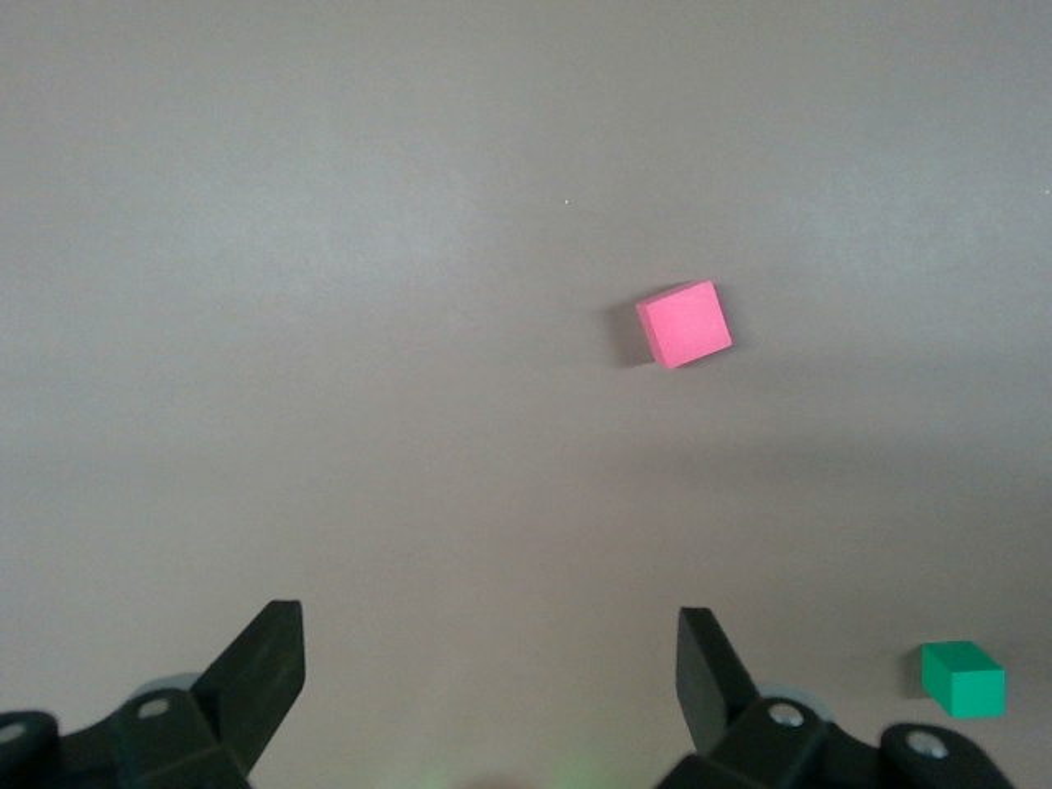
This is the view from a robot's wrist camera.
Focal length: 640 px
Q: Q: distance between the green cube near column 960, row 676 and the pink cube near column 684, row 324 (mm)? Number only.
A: 435
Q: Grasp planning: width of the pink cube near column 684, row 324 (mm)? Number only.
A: 63
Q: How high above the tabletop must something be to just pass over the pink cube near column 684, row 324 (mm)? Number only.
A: 59
